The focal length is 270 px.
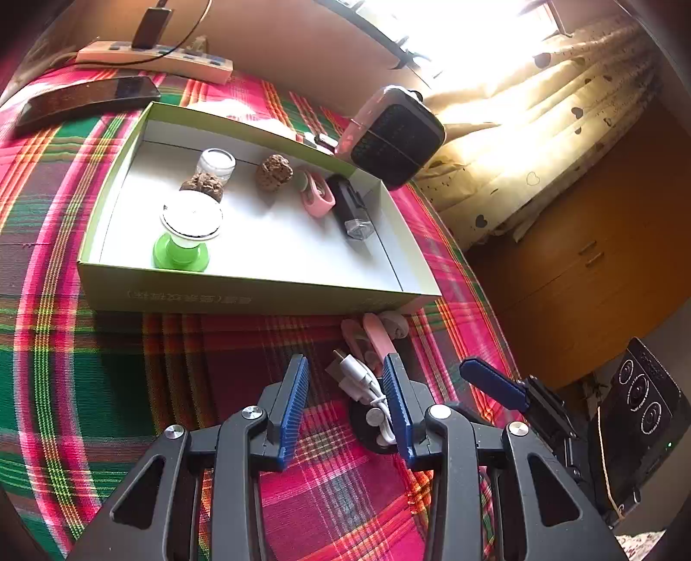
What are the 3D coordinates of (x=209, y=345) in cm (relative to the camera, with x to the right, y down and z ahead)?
(-6.6, 2.5, 11.6)

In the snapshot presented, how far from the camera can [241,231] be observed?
0.526 feet

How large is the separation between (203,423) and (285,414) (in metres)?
0.048

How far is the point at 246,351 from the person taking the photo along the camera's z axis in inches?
4.99

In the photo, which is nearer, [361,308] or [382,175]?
[361,308]

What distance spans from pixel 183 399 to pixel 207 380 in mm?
15

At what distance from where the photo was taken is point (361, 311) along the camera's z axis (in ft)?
0.603

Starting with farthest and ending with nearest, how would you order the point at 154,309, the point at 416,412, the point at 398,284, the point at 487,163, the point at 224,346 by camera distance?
the point at 487,163 → the point at 398,284 → the point at 224,346 → the point at 154,309 → the point at 416,412

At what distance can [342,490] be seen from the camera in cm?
11.5

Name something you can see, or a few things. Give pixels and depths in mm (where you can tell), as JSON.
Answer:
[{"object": "small clear jar", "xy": [215, 164]}, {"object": "phone", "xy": [87, 101]}, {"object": "coiled white cable", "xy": [367, 383]}, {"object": "green-based cup", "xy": [186, 233], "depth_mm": 97}, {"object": "plaid tablecloth", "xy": [108, 367]}, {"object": "pink clip", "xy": [317, 194], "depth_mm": 208}]

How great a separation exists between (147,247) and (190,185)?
4.3 cm

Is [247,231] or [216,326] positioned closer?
[216,326]

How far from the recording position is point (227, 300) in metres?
0.113

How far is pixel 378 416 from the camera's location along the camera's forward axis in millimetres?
138

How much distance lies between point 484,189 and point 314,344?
2.659 feet

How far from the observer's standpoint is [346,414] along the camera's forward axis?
0.144 m

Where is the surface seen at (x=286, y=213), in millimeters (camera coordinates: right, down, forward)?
(-46, -63, 199)

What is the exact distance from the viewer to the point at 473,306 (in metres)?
0.371
